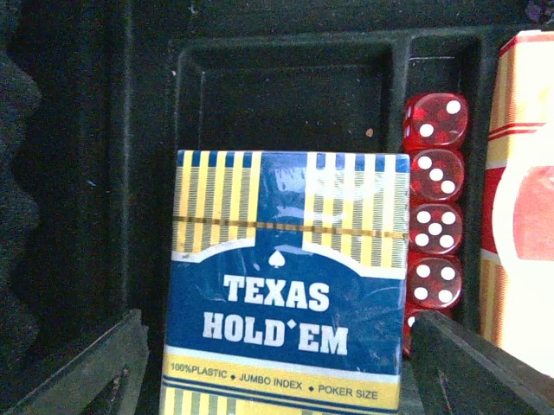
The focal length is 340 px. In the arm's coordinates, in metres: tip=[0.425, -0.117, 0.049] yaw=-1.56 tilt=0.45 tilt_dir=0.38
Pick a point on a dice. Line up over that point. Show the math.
Dice: at (435, 117)
Going straight down, the gripper lands at: (278, 332)
Gap right in the image: about 0.044 m
Gap up in the image: about 0.062 m
Image right, in the arm's axes = (cos(yaw), sin(yaw)) = (cos(-1.56), sin(-1.56)) = (0.011, -1.000)
Image up, in the arm's axes = (-sin(yaw), cos(yaw)) = (1.000, 0.011)
Move = gap right * image right + gap up * image up = 0.044 * (0.011, -1.000) + 0.062 * (1.000, 0.011) = (0.062, -0.043) m
Goal = tip + move = (0.425, -0.117) + (0.062, -0.043) = (0.487, -0.160) m
Length of the move = sqrt(0.062^2 + (-0.043)^2) = 0.075 m
Lined up before moving (within 0.02 m)? 0.075 >= 0.02, so no
